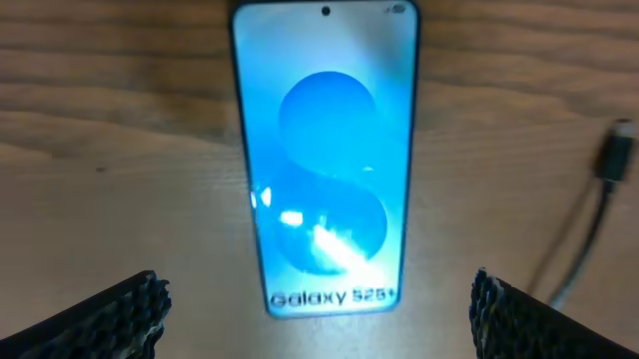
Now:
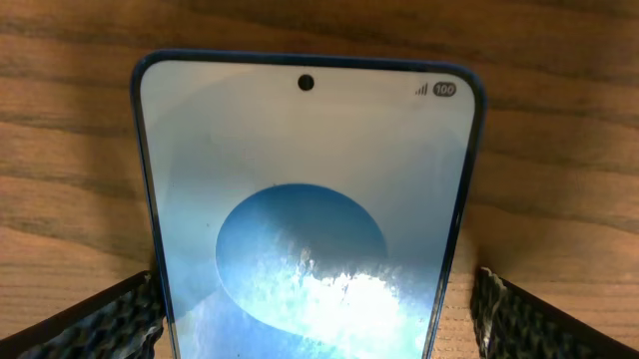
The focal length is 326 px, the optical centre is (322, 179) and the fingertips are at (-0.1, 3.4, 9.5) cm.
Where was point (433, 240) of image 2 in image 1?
[403, 103]
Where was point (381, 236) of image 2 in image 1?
[372, 99]
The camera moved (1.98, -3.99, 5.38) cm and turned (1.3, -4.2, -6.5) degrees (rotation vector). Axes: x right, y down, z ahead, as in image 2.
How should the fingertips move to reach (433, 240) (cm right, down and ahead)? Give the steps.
In image 1: (403, 103)
Lens distortion: small
With the camera's turn undone = (403, 103) rotated by (-1.3, 4.2, 6.5) degrees = (436, 120)
Shift in y = 120 − 240 = -120 px
Pixels from centre = 120 − 179 = -59 px
Depth = (focal length × move down − pixels from centre × move ahead) / shift = (326 × (-3.99) − (-59) × 5.38) / (-120) = (-1300.74 − (-317.42)) / (-120) = -983.32 / (-120) = 8.2 cm
Right of the camera = (x − centre x) × depth / focal length = (433 − 322) × 8.2 / 326 = 2.8 cm
Down from the camera = (y − centre y) × depth / focal length = (240 − 179) × 8.2 / 326 = 1.5 cm
Offset = (right, down, depth) − fingertips = (2.8, 1.5, 8.2) − (-0.1, 3.4, 9.5) = (2.9, -1.9, -1.3) cm
Would the fingertips close on that exact spot? no
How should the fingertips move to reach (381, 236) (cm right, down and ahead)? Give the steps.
In image 1: (372, 99)
Lens distortion: small
With the camera's turn undone = (372, 99) rotated by (-1.3, 4.2, 6.5) degrees = (405, 113)
Shift in y = 113 − 236 = -123 px
Pixels from centre = 113 − 179 = -66 px
Depth = (focal length × move down − pixels from centre × move ahead) / shift = (326 × (-3.99) − (-66) × 5.38) / (-123) = (-1300.74 − (-355.08)) / (-123) = -945.66 / (-123) = 7.7 cm
Right of the camera = (x − centre x) × depth / focal length = (381 − 322) × 7.7 / 326 = 1.4 cm
Down from the camera = (y − centre y) × depth / focal length = (236 − 179) × 7.7 / 326 = 1.3 cm
Offset = (right, down, depth) − fingertips = (1.4, 1.3, 7.7) − (-0.1, 3.4, 9.5) = (1.5, -2.1, -1.8) cm
Would the fingertips close on that exact spot? no
